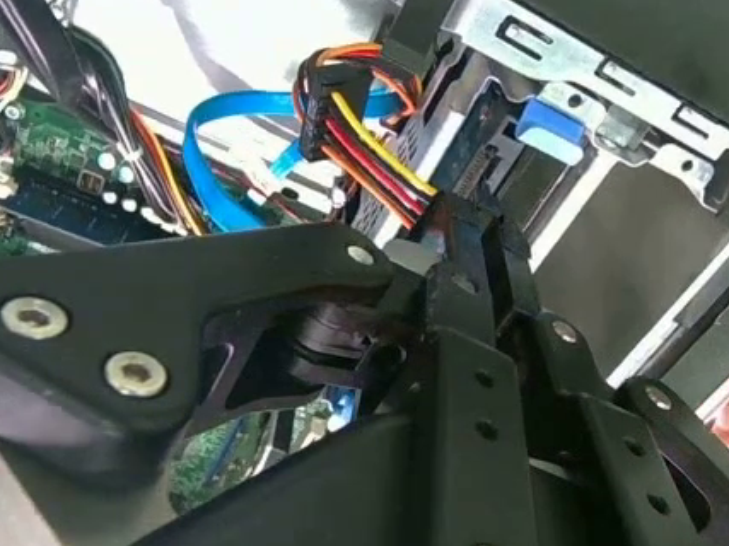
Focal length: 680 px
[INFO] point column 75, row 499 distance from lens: 2.8 inches.
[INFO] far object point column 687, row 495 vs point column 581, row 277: Point column 581, row 277.
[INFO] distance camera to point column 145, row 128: 10.5 inches.
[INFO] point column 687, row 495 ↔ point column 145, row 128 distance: 9.0 inches.
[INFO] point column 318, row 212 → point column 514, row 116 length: 7.6 inches.
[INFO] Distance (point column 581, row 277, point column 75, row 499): 9.2 inches.
